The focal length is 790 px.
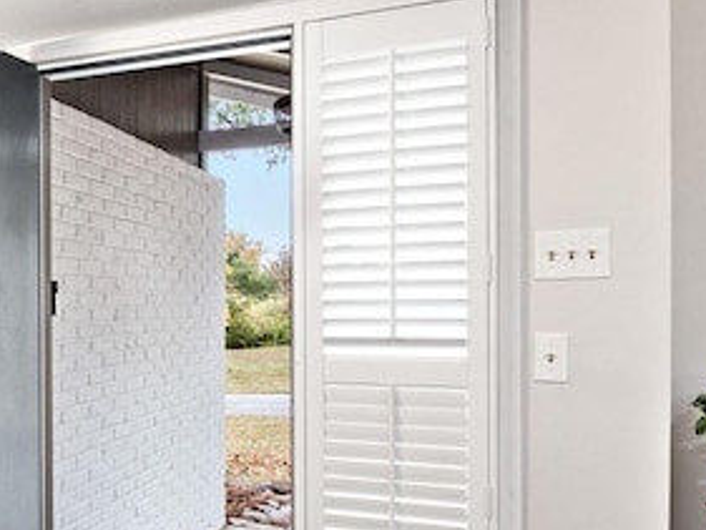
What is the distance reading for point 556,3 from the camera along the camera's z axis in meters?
2.32

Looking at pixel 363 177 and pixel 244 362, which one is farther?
pixel 244 362

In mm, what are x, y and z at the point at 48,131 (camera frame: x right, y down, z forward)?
(-1104, -489, 2733)

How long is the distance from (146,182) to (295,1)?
1784mm

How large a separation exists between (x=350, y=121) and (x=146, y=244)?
189cm

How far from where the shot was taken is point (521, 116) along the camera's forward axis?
232 centimetres

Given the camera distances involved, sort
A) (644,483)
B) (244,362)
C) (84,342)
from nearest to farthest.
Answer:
(644,483) → (84,342) → (244,362)

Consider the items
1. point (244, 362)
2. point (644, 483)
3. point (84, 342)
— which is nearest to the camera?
point (644, 483)

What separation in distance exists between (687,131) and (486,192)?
1135mm

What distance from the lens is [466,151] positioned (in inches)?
90.4

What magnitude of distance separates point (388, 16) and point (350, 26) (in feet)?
0.35

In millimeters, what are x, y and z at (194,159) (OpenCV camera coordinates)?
(-1049, -689, 5106)

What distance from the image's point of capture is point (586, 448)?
7.39 ft

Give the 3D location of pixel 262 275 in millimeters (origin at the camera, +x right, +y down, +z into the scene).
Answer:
(-762, 87, 6436)

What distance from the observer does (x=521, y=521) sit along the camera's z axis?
7.42ft

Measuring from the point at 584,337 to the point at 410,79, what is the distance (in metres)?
0.85

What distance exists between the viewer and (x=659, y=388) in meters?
2.23

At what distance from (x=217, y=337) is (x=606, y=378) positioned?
3.15 m

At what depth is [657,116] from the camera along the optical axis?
226 cm

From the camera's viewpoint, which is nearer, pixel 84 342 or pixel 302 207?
pixel 302 207

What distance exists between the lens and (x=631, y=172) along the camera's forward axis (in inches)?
89.0

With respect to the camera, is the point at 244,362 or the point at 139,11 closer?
the point at 139,11

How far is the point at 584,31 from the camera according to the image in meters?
2.30
